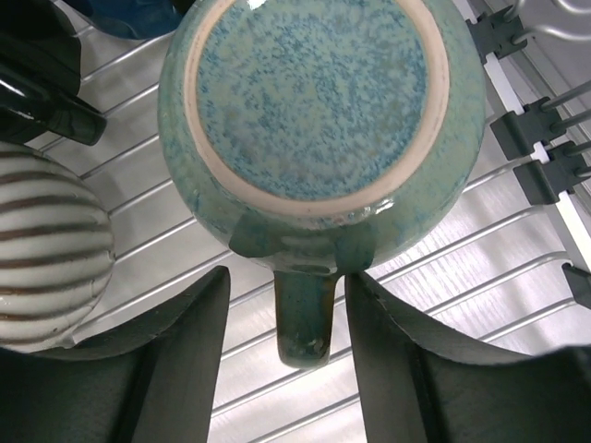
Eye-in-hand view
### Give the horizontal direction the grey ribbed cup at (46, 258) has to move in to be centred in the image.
right

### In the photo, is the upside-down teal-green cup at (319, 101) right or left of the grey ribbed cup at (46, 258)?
right

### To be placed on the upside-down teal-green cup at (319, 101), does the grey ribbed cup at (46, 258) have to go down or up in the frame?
up

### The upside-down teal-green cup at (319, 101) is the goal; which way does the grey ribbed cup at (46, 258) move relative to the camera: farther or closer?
closer

